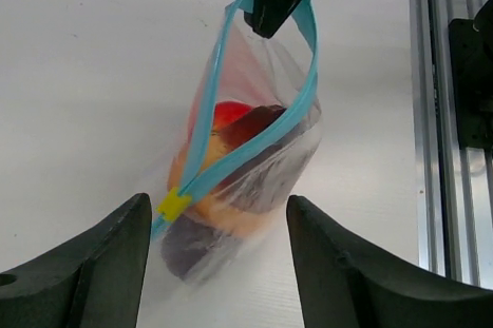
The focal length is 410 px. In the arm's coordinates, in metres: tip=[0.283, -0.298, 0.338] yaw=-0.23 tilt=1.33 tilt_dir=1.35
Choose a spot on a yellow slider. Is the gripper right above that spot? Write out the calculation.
Yellow slider: at (171, 205)
Where the gripper would land: (238, 308)
Error right in the image ~ -0.025 m
Error up in the image ~ 0.014 m
Image right, in the arm's axes = (cos(yaw), sin(yaw)) = (cos(-0.23), sin(-0.23)) = (0.974, -0.228)
Image up, in the arm's axes = (-sin(yaw), cos(yaw)) = (0.228, 0.974)
Move = error right * image right + error up * image up = -0.025 * (0.974, -0.228) + 0.014 * (0.228, 0.974) = (-0.021, 0.019) m
Target = tip + move = (0.283, -0.298) + (-0.021, 0.019) = (0.262, -0.279) m
Length of the move = sqrt((-0.021)**2 + 0.019**2) = 0.028 m
Lined up (within 0.02 m)? 0.028 >= 0.02, so no
